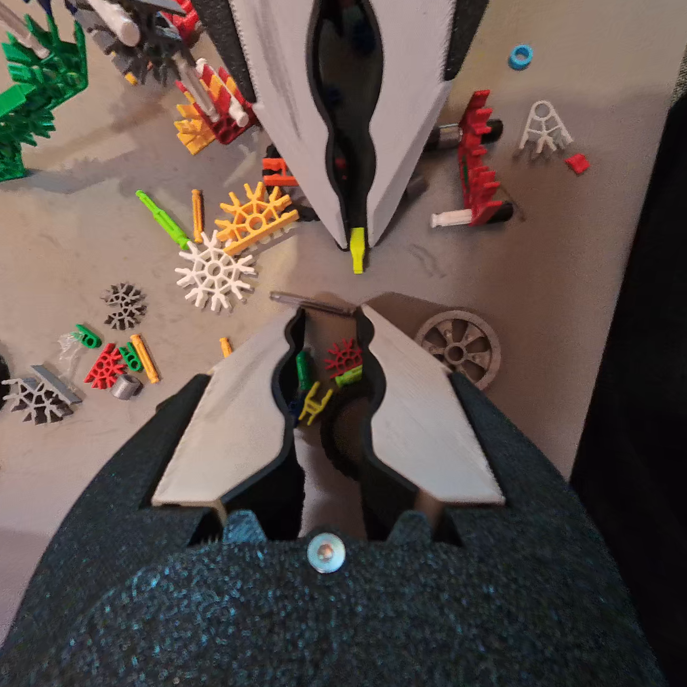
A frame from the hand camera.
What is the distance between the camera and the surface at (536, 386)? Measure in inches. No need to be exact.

6 in

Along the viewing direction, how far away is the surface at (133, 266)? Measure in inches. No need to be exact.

6 in

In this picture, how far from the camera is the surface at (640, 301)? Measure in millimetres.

142 mm

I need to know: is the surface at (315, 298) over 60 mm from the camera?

yes

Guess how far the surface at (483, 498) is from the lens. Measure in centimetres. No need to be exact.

6 cm

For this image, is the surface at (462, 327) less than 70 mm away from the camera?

no

